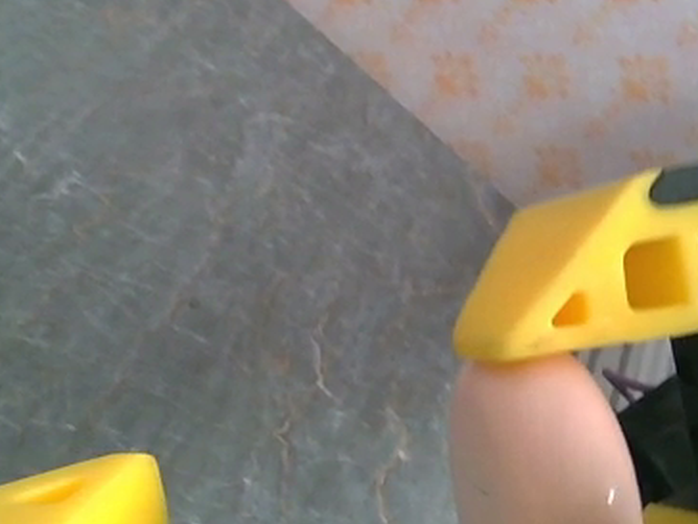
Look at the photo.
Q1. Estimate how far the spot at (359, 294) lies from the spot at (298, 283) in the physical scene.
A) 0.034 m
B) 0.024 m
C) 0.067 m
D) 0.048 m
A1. D) 0.048 m

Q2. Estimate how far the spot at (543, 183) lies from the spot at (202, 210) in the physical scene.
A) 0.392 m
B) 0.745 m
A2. A) 0.392 m

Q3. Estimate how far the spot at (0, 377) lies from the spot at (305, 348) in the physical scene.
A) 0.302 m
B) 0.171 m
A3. B) 0.171 m

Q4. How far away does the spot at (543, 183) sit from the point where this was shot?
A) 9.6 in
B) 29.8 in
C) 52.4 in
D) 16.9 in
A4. B) 29.8 in

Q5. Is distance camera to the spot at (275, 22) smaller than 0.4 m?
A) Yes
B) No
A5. B) No

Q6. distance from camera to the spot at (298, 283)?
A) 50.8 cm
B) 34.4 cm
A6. A) 50.8 cm

